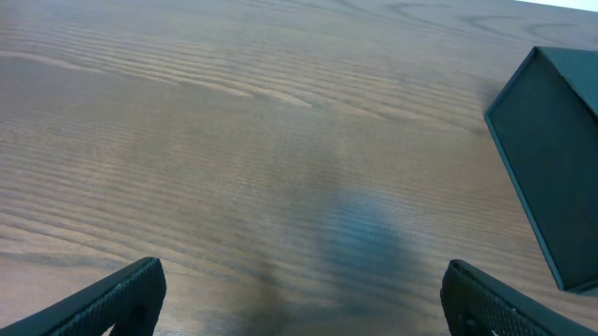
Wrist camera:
When you look at this photo, can you tell me which of the two, the spot at x=235, y=218 or the spot at x=206, y=287, is positioned farther away from the camera that took it? Use a full sentence.

Of the spot at x=235, y=218 and the spot at x=206, y=287, the more distant from the viewpoint is the spot at x=235, y=218.

What depth would a depth sensor at the camera report for the spot at x=18, y=287? Use a full sentence.

Along the camera's viewing axis, the spot at x=18, y=287 is 0.190 metres out.

distance camera the spot at x=344, y=114
Use a full sentence.

From the lens, the spot at x=344, y=114 is about 0.306 metres away.

